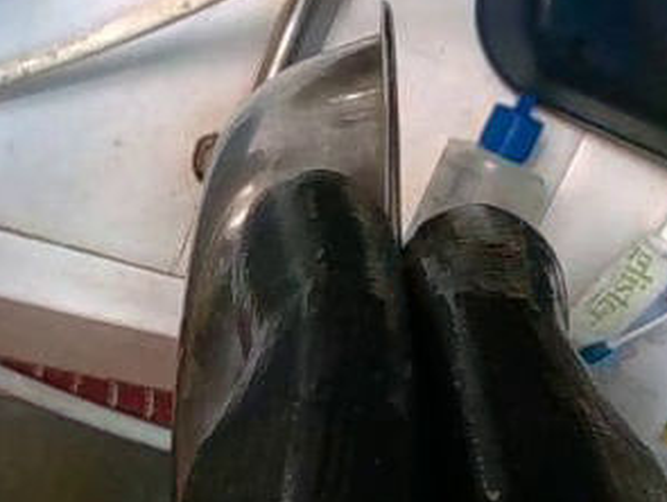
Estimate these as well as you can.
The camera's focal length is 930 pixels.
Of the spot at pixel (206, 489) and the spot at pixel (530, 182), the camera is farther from the spot at pixel (530, 182).
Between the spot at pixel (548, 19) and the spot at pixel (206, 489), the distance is 18.3 inches.
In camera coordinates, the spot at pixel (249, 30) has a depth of 18.9 inches.
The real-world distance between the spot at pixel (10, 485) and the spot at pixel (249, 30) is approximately 10.1 inches.
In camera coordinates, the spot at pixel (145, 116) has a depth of 18.8 inches.
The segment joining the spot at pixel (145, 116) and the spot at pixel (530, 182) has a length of 8.6 inches.
